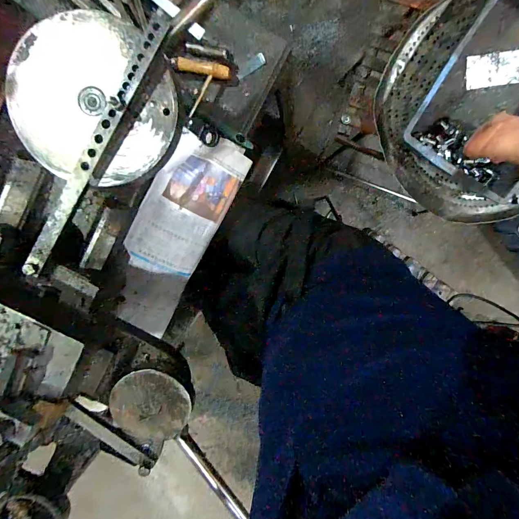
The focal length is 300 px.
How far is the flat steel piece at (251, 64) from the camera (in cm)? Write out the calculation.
Edges: (237, 74), (265, 57)
Physical span across the view ≈ 5.1 cm
Apparent span = √((265 - 237)² + (74 - 57)²) = 33 px
Depth = focal length · physical span / apparent span = 300 · 5.1 / 33 = 46.4 cm
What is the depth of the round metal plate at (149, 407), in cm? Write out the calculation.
Edges: (108, 406), (192, 406)
Physical span across the view ≈ 10.6 cm
Apparent span = 192 - 108 = 84 px
Depth = focal length · physical span / apparent span = 300 · 10.6 / 84 = 37.9 cm
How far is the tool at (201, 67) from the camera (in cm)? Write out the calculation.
Edges: (169, 60), (232, 74)
Physical span across the view ≈ 9.7 cm
Apparent span = √((232 - 169)² + (74 - 60)²) = 65 px
Depth = focal length · physical span / apparent span = 300 · 9.7 / 65 = 44.8 cm
